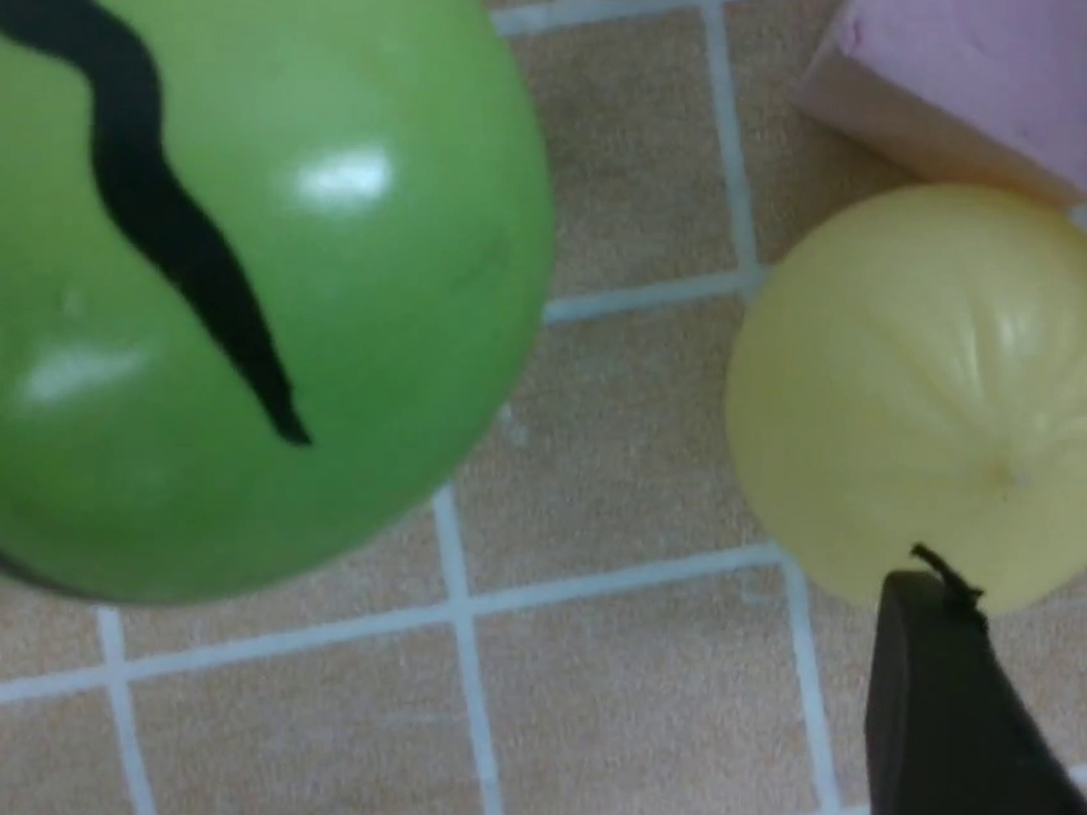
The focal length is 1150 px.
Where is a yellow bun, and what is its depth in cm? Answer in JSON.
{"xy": [946, 393], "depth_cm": 12.8}
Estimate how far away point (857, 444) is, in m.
0.13
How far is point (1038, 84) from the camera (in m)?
0.13
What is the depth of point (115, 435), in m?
0.09
